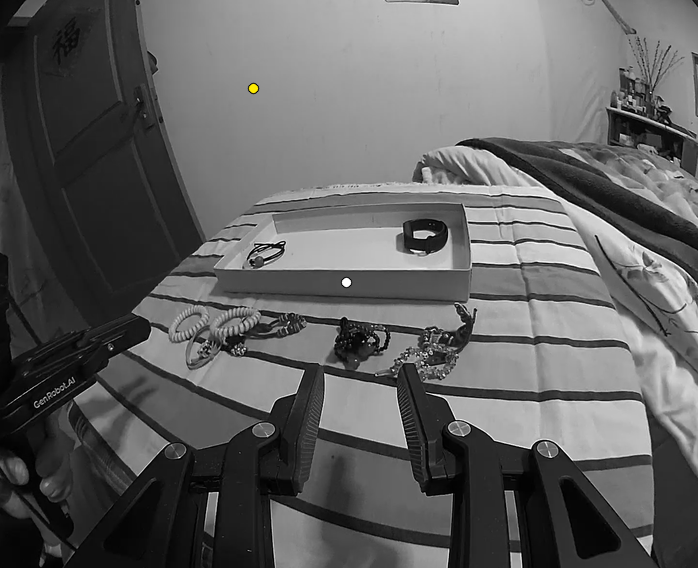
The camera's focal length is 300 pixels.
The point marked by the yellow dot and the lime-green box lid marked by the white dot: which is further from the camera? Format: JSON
{"estimate": "point marked by the yellow dot"}
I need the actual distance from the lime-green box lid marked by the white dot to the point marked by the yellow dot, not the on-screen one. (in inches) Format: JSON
{"estimate_in": 49.8}
